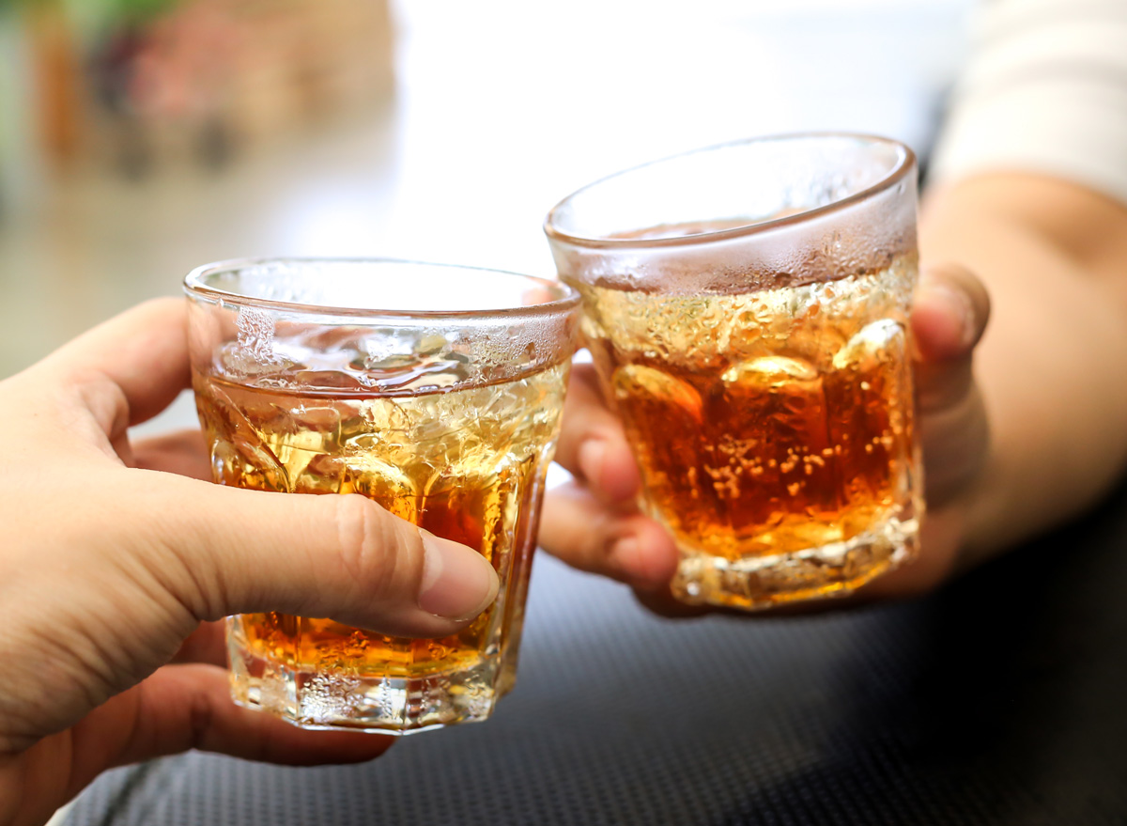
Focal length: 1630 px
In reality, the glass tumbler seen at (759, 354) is 7 cm wide.
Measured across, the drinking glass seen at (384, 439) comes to 9 cm.
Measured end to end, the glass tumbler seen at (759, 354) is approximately 10 cm.
